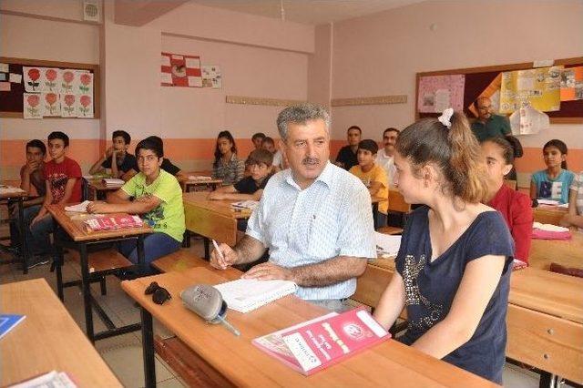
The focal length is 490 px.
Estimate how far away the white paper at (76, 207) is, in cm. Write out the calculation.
Edges: (64, 210), (91, 202)
True span ≈ 19.1 cm
Span in pixels = √((91 − 64)² + (210 − 202)²) = 28 px
Depth = focal length × true span ÷ span in pixels = 490 × 19.1 ÷ 28 = 334.2 cm
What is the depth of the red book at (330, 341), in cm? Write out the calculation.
Edges: (253, 343), (390, 334)
True span ≈ 31.6 cm
Span in pixels = √((390 − 253)² + (343 − 334)²) = 137 px
Depth = focal length × true span ÷ span in pixels = 490 × 31.6 ÷ 137 = 113.0 cm
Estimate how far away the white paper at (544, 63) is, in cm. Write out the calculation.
Edges: (532, 64), (554, 62)
True span ≈ 23.6 cm
Span in pixels = √((554 − 532)² + (64 − 62)²) = 22 px
Depth = focal length × true span ÷ span in pixels = 490 × 23.6 ÷ 22 = 525.6 cm
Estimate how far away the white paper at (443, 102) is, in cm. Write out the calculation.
Edges: (441, 88), (441, 112)
True span ≈ 31.2 cm
Span in pixels = 112 − 88 = 24 px
Depth = focal length × true span ÷ span in pixels = 490 × 31.2 ÷ 24 = 637.0 cm
